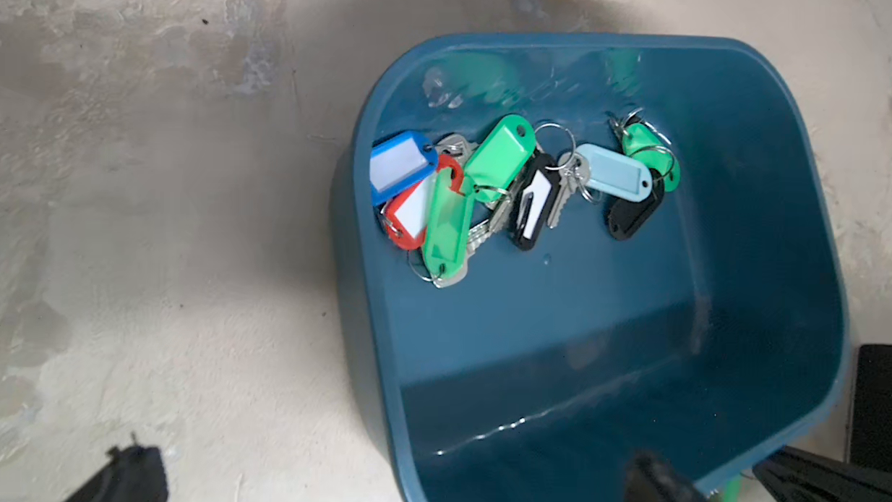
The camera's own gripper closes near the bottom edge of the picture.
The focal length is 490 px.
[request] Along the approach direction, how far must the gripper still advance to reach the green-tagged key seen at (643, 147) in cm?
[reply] 19.5 cm
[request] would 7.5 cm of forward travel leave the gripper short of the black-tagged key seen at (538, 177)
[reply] yep
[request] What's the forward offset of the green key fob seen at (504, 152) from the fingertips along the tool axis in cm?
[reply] 15.2 cm
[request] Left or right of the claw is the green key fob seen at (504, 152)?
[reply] right
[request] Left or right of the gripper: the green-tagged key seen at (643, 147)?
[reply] right
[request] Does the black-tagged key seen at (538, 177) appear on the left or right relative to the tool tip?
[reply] right
